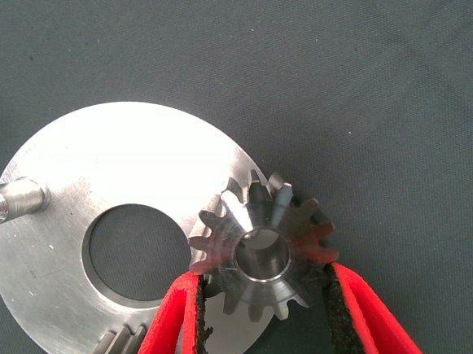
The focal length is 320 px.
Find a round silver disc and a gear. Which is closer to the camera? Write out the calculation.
Round silver disc: at (107, 156), depth ~ 13.2 cm
Gear: at (277, 250), depth ~ 9.2 cm
Depths: 9.2 < 13.2
Closer to the camera: gear
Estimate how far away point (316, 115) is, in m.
0.135
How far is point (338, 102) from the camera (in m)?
0.134
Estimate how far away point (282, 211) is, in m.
0.082
